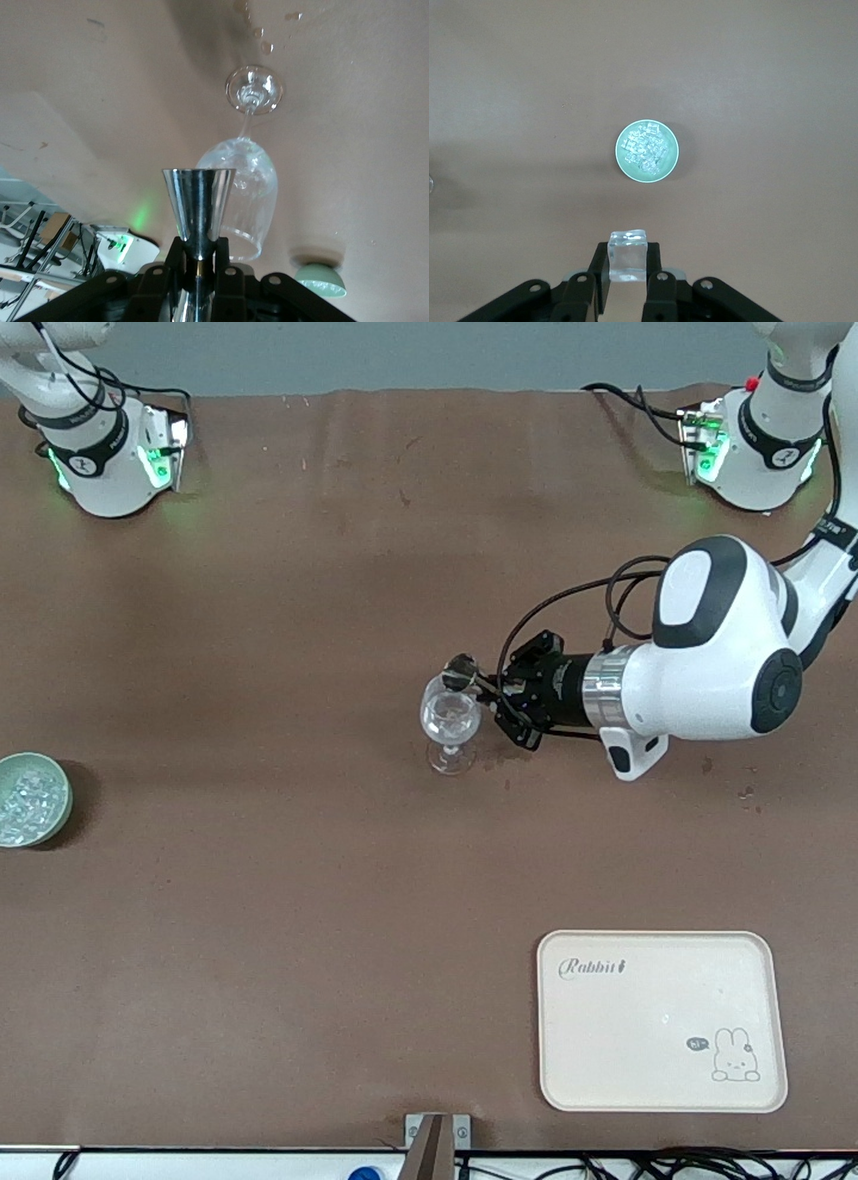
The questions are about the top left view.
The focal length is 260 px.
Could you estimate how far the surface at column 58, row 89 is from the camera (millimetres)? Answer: About 388 millimetres
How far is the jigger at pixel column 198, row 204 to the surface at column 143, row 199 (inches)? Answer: About 20.6 inches
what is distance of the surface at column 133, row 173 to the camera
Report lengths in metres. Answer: About 0.537 metres
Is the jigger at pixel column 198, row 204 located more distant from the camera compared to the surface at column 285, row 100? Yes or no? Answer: No
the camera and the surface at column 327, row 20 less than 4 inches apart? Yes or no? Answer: No
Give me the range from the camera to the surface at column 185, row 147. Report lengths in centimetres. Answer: About 43.0 centimetres
